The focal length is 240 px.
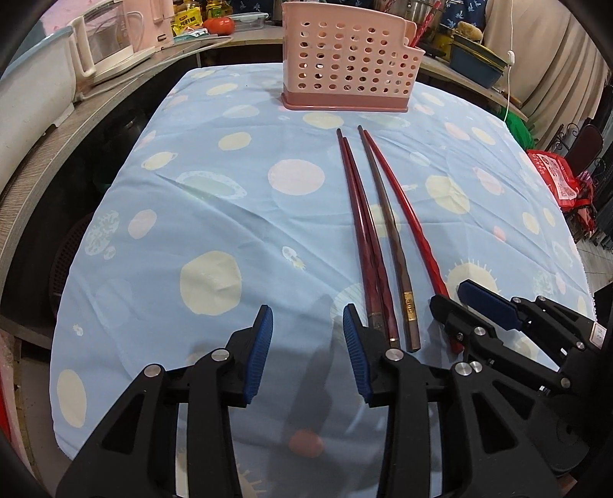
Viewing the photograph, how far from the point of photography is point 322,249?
0.16 metres

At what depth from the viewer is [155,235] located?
0.16 metres

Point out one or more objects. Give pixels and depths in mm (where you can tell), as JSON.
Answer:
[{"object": "blue dotted tablecloth", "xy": [229, 214], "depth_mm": 172}, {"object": "pink perforated utensil basket", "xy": [346, 63], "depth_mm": 212}, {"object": "white tub", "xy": [30, 95]}, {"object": "glass kettle", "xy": [111, 41]}, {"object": "red bag", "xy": [559, 179]}]

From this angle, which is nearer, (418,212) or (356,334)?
(356,334)

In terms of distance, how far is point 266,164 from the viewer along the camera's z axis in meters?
0.20

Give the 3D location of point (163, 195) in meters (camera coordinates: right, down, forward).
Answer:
(-0.129, -0.048, 0.180)

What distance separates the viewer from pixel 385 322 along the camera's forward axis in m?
0.14

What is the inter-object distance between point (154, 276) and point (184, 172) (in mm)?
108

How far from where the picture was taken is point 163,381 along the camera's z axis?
0.198 feet

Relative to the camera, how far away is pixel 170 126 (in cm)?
24.2

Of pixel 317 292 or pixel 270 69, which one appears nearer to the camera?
pixel 317 292

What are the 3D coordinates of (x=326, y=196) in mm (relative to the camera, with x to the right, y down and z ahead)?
(16, -42, 186)

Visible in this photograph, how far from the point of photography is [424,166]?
8.58 inches

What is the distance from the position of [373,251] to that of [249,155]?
145 millimetres

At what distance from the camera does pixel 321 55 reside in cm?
20.6

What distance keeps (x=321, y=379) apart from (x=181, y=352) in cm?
8.6

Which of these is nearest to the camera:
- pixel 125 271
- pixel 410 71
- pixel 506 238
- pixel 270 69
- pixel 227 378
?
pixel 227 378

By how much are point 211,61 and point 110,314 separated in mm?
795
